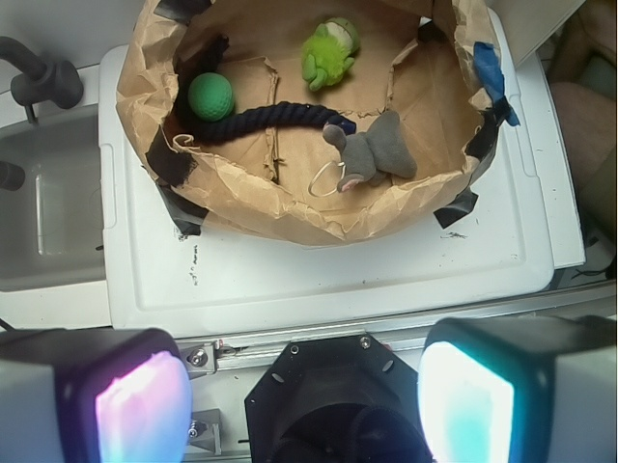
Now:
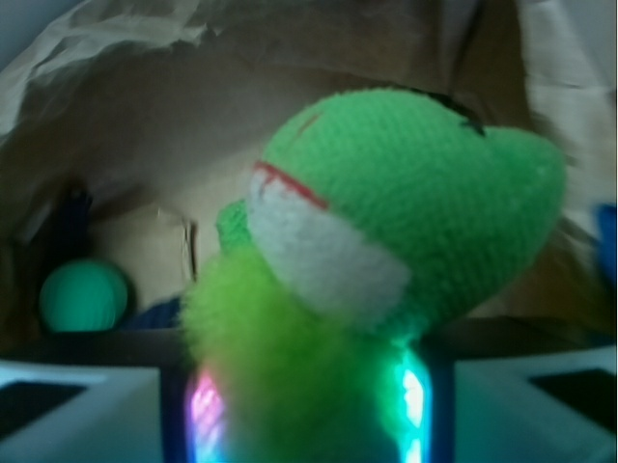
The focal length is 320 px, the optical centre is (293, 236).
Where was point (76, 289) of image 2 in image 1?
[212, 86]
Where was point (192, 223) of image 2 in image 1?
[278, 77]
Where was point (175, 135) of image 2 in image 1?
[281, 24]
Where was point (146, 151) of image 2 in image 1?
[262, 30]
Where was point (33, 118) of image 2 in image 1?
out of view
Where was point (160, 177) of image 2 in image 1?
[265, 48]
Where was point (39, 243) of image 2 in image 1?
[191, 63]
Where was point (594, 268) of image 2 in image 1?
[470, 69]
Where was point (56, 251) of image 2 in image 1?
[200, 69]
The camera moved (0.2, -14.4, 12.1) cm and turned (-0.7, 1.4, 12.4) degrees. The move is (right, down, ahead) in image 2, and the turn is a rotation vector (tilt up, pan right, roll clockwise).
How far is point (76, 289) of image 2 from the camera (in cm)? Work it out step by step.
In image 1: (212, 86)
Lens distortion: too large to triangulate
Depth by eye ≈ 15.3 cm
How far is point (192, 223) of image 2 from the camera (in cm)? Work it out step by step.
In image 1: (278, 77)
Lens distortion: small
Corrected for the turn = (278, 77) rotated by (0.7, -1.4, -12.4) degrees = (236, 80)
Shift in y = 80 - 223 = -143 px
Pixels from centre = 80 - 236 = -156 px
Depth = (focal length · move down - pixels from centre · move ahead) / shift = (320 · (-14.4) - (-156) · 12.1) / (-143) = (-4608 - (-1887.6)) / (-143) = -2720.4 / (-143) = 19.0 cm
